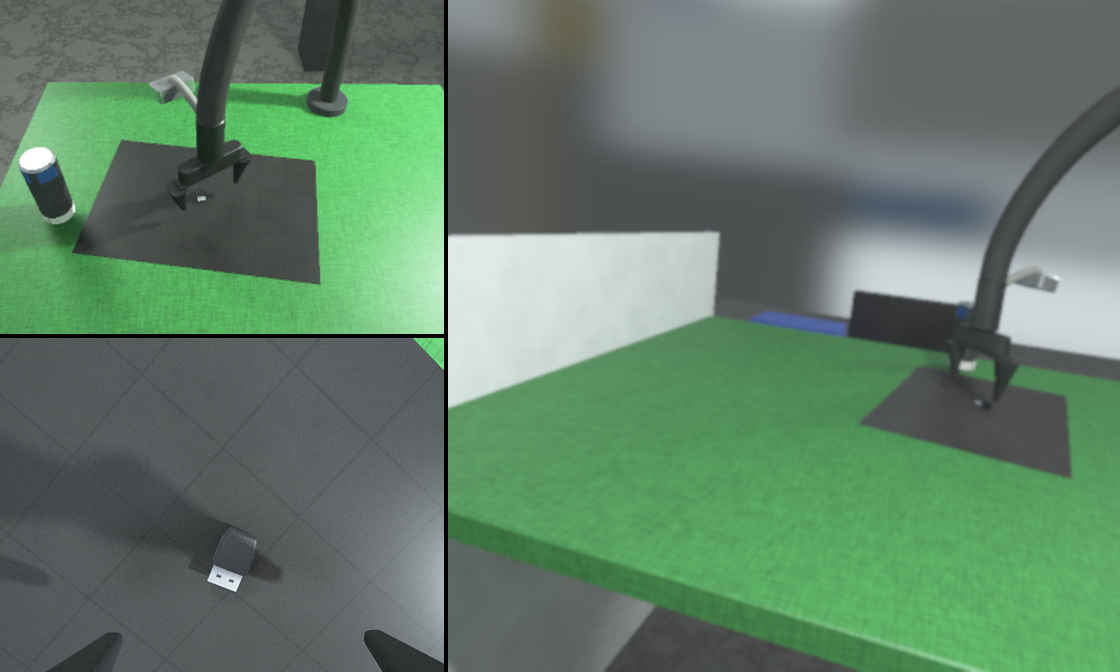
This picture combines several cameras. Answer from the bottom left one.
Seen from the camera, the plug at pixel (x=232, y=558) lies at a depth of 0.19 meters.
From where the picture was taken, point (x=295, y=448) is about 0.19 meters away.
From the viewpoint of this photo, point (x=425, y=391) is 0.19 meters away.
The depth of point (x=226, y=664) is 0.21 meters.
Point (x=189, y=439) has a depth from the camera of 0.19 meters.
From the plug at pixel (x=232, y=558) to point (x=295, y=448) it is 0.06 meters.
